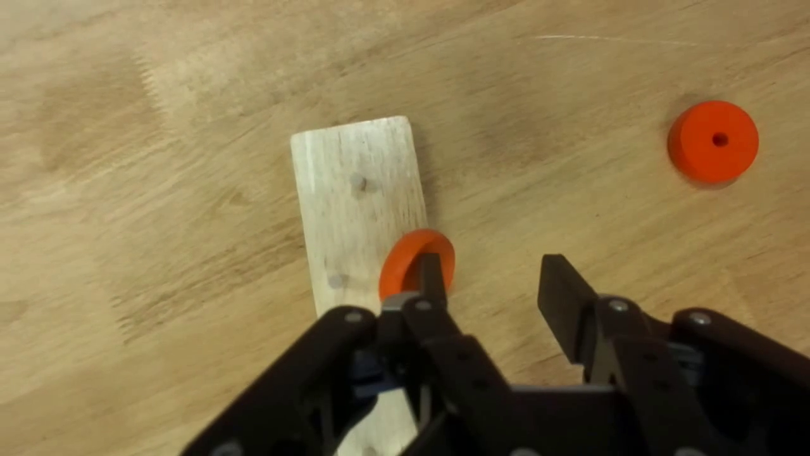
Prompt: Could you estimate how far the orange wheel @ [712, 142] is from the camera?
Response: Somewhere near 21.0 centimeters.

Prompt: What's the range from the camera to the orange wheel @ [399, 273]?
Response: Close to 18.0 centimeters.

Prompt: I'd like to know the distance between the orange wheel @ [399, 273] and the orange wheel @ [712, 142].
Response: Close to 15.5 centimeters.

